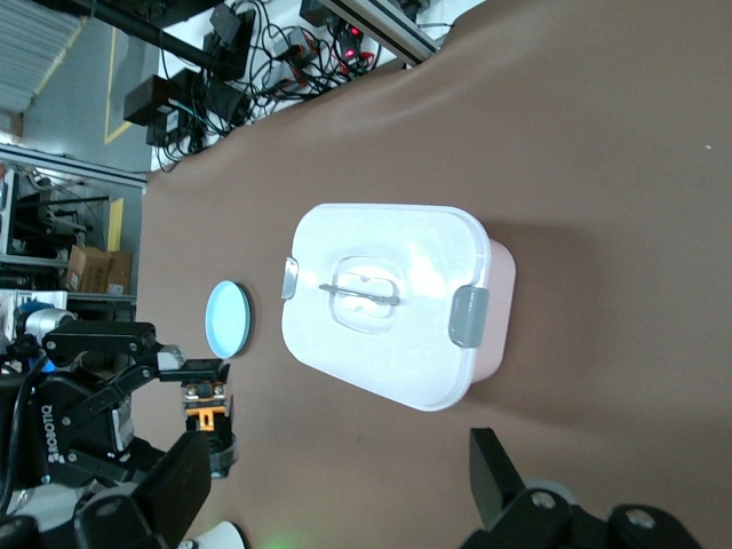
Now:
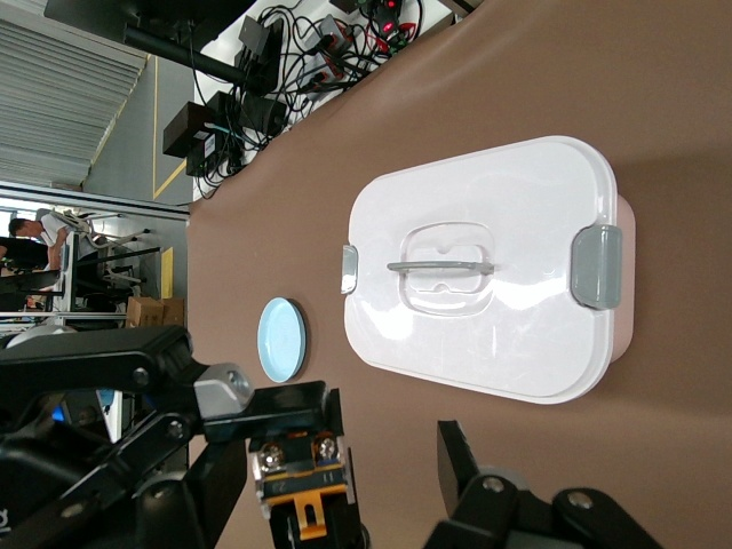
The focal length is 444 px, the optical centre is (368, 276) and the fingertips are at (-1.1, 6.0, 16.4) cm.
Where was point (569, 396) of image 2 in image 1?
[438, 407]
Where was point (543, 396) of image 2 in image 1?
[422, 405]
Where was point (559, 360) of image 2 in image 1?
[435, 381]
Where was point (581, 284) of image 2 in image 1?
[455, 327]
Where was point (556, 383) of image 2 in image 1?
[431, 397]
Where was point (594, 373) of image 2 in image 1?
[457, 393]
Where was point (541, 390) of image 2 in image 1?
[421, 400]
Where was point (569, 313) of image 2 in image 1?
[445, 347]
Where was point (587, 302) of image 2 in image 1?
[458, 341]
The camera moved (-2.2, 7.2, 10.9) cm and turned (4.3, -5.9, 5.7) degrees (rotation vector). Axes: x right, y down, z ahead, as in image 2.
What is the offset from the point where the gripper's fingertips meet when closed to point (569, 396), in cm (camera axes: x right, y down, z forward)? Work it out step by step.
In image 1: (438, 407)
Lens distortion: small
With the camera's turn undone = (438, 407) rotated by (-4.3, 5.9, -5.7) degrees = (503, 437)
Parallax in x = 503 - 569 = -66 px
Pixels from centre = 503 - 368 = 135 px
Depth = (focal length · move right - pixels from centre · move ahead) / parallax = (444 · (-2.2) - 135 · 10.9) / (-66) = (-976.8 - 1471.5) / (-66) = -2448.3 / (-66) = 37.1 cm
Right of the camera = (x - centre x) · depth / focal length = (569 - 368) · 37.1 / 444 = 16.8 cm
Down from the camera = (y - centre y) · depth / focal length = (396 - 276) · 37.1 / 444 = 10.0 cm
From the fingertips = (right, down, depth) - fingertips = (16.8, 10.0, 37.1) - (-1.1, 6.0, 16.4) = (17.9, 4.0, 20.7) cm
Between the fingers? no
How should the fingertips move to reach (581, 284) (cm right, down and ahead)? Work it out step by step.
In image 1: (455, 327)
Lens distortion: small
With the camera's turn undone = (455, 327) rotated by (-4.3, 5.9, -5.7) degrees = (511, 351)
Parallax in x = 511 - 581 = -70 px
Pixels from centre = 511 - 368 = 143 px
Depth = (focal length · move right - pixels from centre · move ahead) / parallax = (444 · (-2.2) - 143 · 10.9) / (-70) = (-976.8 - 1558.7) / (-70) = -2535.5 / (-70) = 36.2 cm
Right of the camera = (x - centre x) · depth / focal length = (581 - 368) · 36.2 / 444 = 17.4 cm
Down from the camera = (y - centre y) · depth / focal length = (284 - 276) · 36.2 / 444 = 0.7 cm
From the fingertips = (right, down, depth) - fingertips = (17.4, 0.7, 36.2) - (-1.1, 6.0, 16.4) = (18.5, -5.3, 19.8) cm
Between the fingers? no
